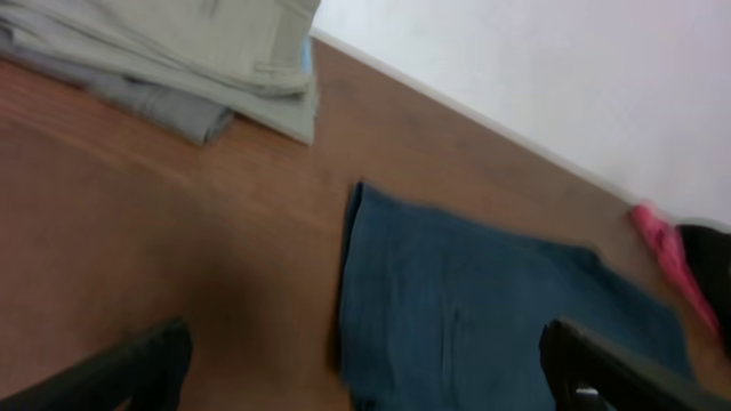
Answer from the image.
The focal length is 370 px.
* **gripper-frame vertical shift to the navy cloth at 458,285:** Down 16.9 centimetres.
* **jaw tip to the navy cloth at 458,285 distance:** 30.4 centimetres.
